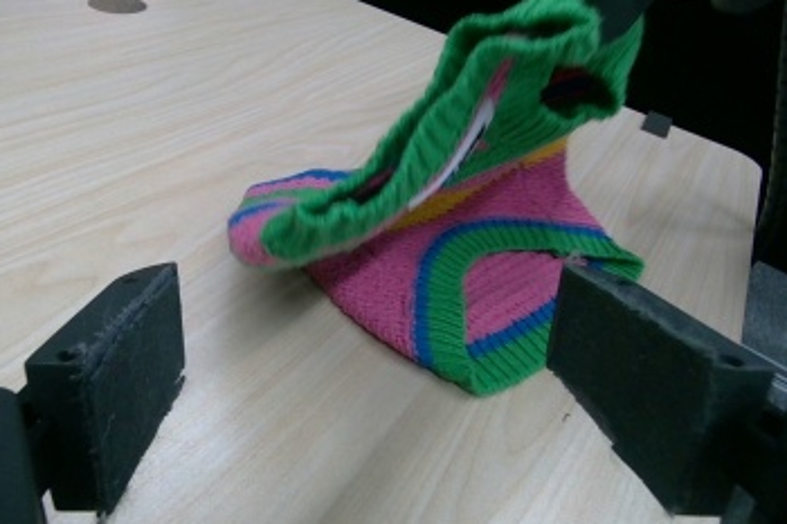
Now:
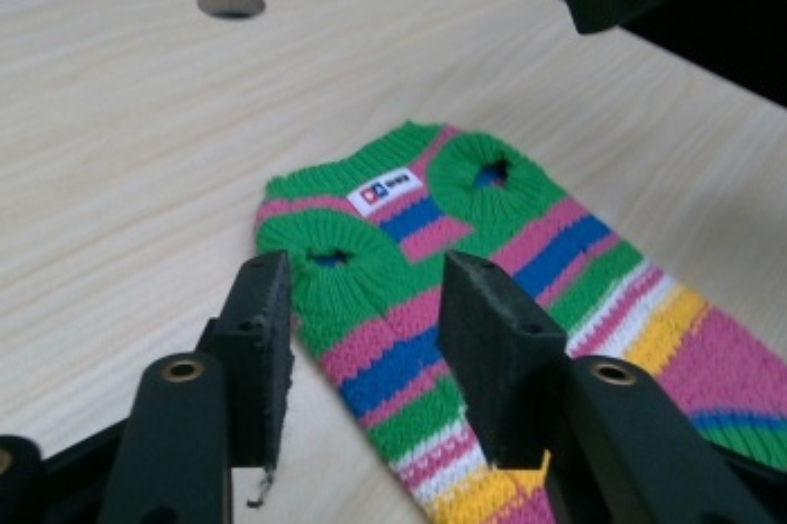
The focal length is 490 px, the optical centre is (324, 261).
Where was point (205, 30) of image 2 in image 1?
[94, 18]
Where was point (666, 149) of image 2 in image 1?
hidden
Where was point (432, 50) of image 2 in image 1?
[281, 35]
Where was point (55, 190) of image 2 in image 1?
out of view
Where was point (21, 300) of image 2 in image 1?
out of view
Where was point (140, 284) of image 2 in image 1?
[32, 151]
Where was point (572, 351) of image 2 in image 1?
hidden
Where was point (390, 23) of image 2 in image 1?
[249, 19]
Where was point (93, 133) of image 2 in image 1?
out of view
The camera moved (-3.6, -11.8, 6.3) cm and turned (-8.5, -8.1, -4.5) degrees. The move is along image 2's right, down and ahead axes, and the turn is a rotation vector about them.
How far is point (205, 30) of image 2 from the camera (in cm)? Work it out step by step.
Same point in image 1: (94, 18)
Lens distortion: small
With the camera's turn undone = (94, 18) rotated by (8.5, 8.1, 4.5) degrees = (180, -80)
Parallax in y = -80 - 30 = -110 px
Pixels from centre = -80 - 261 = -341 px
Depth = (focal length * move down - pixels from centre * move ahead) / parallax = (490 * (-11.8) - (-341) * 6.3) / (-110) = (-5782 - (-2148.3)) / (-110) = -3633.7 / (-110) = 33.0 cm
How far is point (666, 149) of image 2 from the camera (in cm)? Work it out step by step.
Same point in image 1: hidden, so can't triangulate
Depth ~ 29.7 cm
